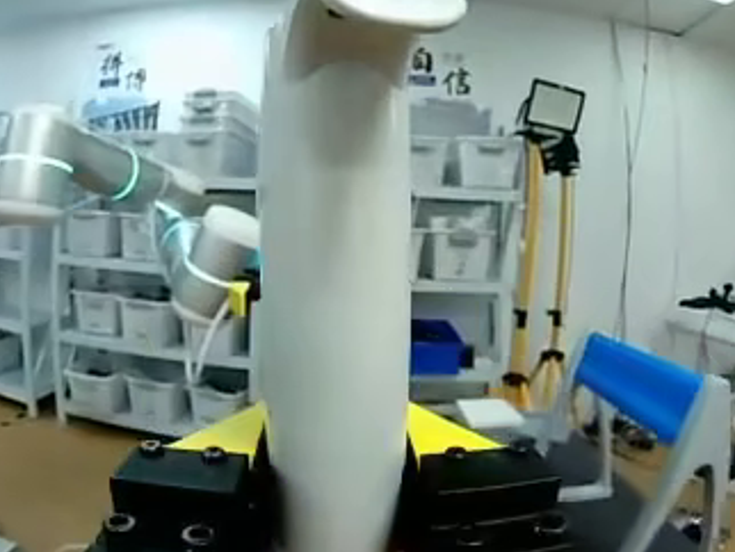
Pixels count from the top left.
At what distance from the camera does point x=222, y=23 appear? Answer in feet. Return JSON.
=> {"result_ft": 8.5}
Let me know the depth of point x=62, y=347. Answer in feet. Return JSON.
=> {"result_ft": 7.6}
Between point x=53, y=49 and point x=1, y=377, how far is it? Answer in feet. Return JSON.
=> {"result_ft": 7.6}
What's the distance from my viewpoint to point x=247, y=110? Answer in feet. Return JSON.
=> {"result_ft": 7.5}
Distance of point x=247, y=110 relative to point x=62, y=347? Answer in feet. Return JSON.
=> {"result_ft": 5.6}
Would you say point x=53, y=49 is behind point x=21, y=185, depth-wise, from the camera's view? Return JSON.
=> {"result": true}
